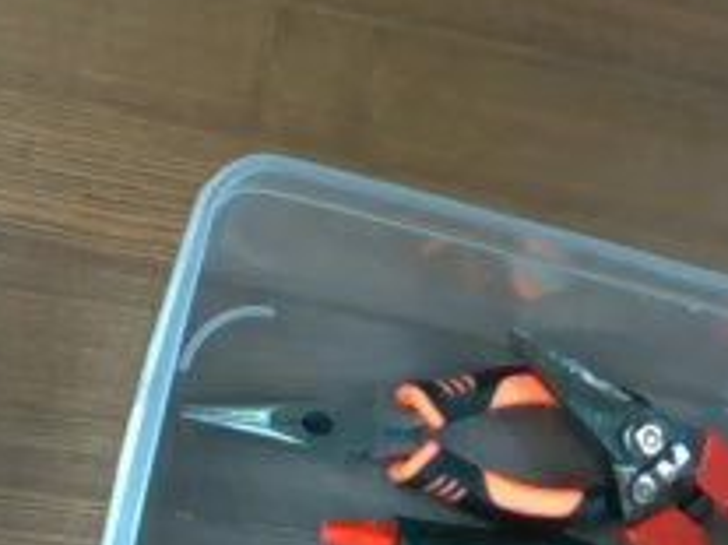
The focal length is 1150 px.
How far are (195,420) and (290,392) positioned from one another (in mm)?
35

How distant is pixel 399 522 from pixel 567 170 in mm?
145

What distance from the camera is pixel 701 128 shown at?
46.2 centimetres

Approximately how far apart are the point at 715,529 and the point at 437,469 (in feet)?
0.364

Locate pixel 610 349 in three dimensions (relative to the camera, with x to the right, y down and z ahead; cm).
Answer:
(8.4, 2.8, 42.5)

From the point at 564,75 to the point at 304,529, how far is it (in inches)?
7.63

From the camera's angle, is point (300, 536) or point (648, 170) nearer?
point (300, 536)

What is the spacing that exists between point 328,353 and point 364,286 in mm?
26

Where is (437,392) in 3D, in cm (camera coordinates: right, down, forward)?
(2.3, 4.1, 39.6)

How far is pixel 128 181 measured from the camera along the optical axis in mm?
385

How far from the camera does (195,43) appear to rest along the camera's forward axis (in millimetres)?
403

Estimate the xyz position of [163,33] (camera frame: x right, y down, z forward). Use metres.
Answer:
(-0.071, -0.083, 0.399)

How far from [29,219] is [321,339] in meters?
0.107

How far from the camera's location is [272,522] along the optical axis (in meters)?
0.379

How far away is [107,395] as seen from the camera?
36.9cm

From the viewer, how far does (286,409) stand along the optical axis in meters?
0.387

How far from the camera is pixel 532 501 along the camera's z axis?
15.46 inches

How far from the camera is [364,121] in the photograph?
418mm

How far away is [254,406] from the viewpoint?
15.13 inches
